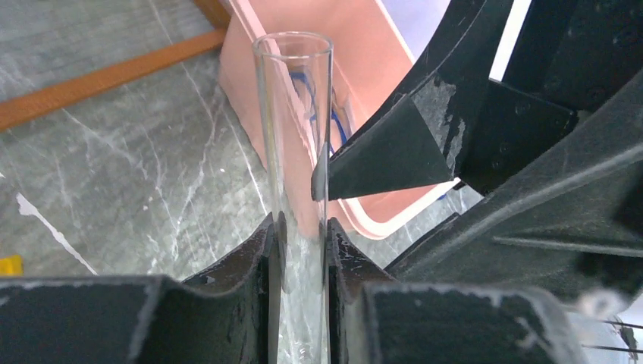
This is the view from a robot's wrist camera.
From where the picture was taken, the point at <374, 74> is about 18 inches away.
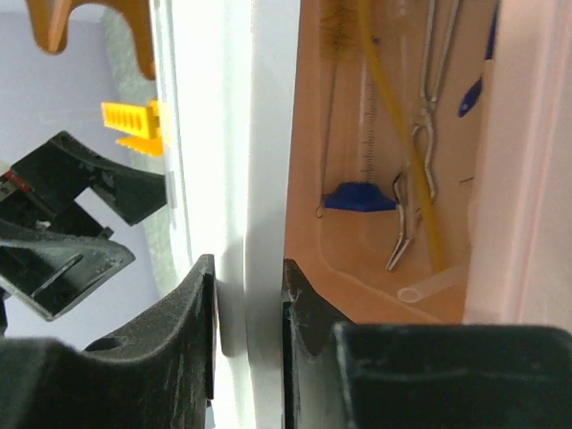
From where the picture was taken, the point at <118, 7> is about 24 inches away.
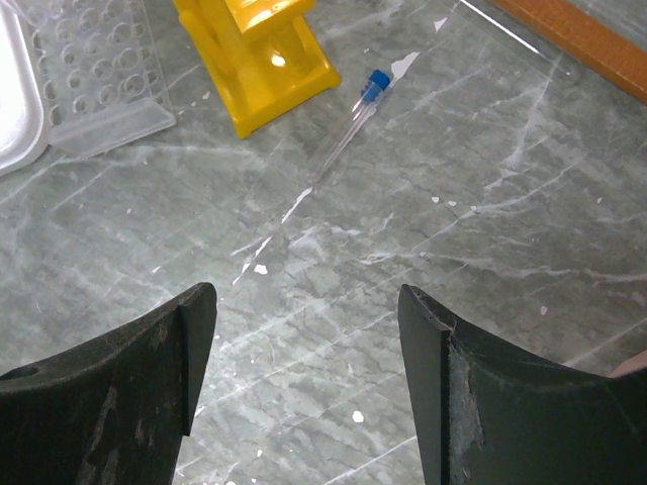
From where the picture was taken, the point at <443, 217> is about 11 inches away.
